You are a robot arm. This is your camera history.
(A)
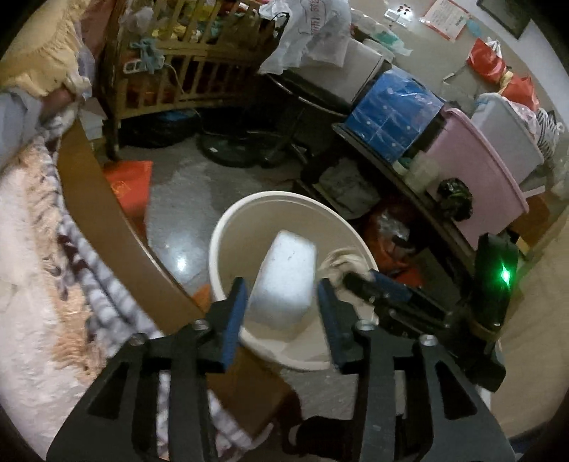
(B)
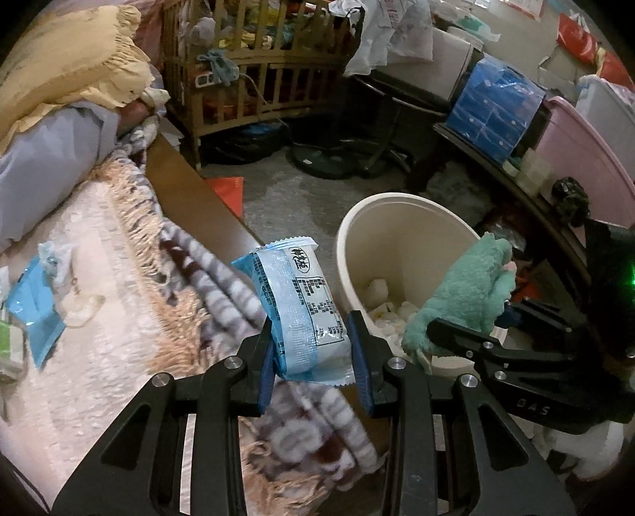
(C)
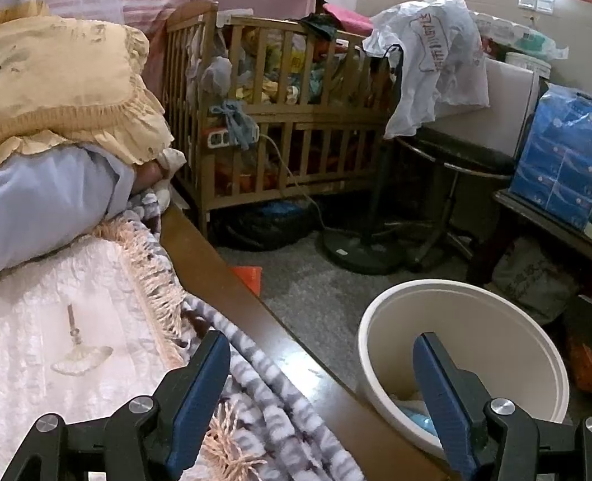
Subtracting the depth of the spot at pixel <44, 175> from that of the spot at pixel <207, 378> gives -25.1cm.
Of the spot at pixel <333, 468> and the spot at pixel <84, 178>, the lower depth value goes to the spot at pixel <333, 468>.
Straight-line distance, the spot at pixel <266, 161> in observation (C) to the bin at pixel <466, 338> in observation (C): 88.9cm.
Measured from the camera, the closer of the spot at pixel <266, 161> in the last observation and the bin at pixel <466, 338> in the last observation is the bin at pixel <466, 338> in the last observation.
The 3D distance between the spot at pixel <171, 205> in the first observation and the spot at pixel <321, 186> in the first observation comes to 67.4cm.
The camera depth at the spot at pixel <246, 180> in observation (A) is 104.9cm.
